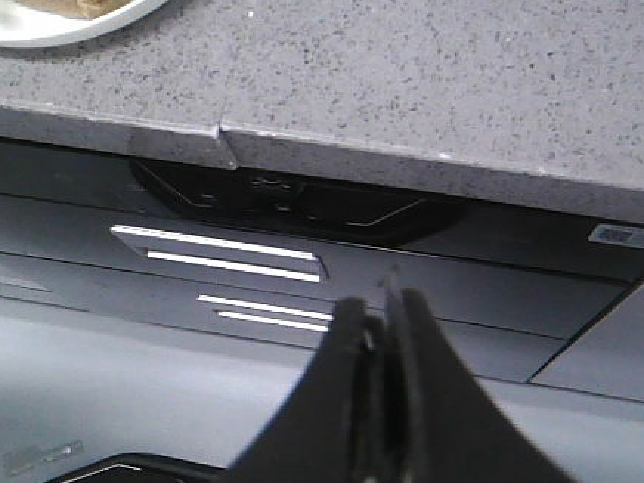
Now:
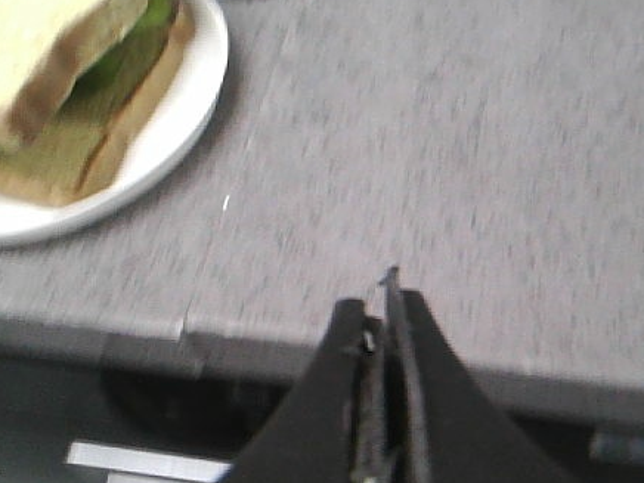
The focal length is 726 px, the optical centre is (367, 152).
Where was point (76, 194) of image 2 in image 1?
[102, 3]
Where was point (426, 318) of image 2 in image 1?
on the gripper
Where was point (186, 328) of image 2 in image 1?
[222, 129]
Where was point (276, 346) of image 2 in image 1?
[305, 151]
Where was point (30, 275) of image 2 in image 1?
[65, 81]
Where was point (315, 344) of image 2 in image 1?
[342, 150]
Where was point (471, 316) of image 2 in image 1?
[491, 127]
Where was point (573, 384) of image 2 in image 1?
[584, 189]
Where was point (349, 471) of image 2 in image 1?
on the gripper
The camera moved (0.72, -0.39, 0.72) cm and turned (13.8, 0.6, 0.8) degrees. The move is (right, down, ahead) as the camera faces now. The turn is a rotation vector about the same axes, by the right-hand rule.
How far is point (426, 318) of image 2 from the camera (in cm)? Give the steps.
Same point in image 1: it moves with the camera, so can't triangulate
Depth ≈ 10.4 cm
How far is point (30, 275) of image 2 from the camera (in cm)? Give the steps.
Same point in image 1: (65, 81)
Lens distortion: small
With the camera's turn undone = (65, 81) rotated by (-13.8, -0.6, -0.8) degrees = (54, 261)
Shift in x = 54 - 30 = 24 px
Pixels from centre = 54 - 367 = -313 px
Depth = (focal length · move right - pixels from centre · move ahead) / shift = (726 · 0.72 - (-313) · 0.72) / 24 = (522.72 - (-225.36)) / 24 = 748.08 / 24 = 31.2 cm
